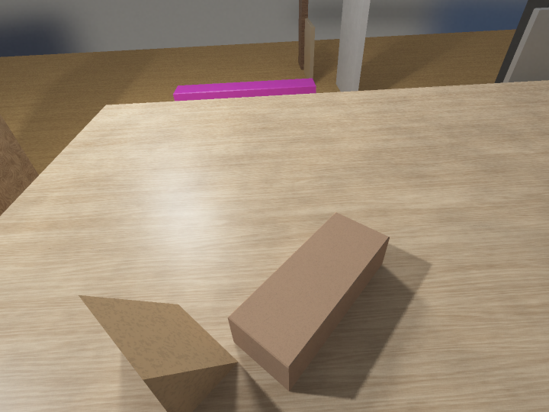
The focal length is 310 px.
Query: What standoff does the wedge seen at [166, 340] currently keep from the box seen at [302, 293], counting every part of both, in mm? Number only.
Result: 8
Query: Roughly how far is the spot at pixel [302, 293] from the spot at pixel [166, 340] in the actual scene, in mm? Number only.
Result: 100
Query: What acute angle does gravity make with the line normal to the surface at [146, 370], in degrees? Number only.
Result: 54
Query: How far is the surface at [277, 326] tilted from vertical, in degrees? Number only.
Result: 90
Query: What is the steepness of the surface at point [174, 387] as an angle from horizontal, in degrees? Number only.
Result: 90
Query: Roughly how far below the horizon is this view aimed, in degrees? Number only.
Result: 40
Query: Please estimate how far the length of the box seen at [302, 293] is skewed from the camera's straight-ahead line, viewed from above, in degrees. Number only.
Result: 42
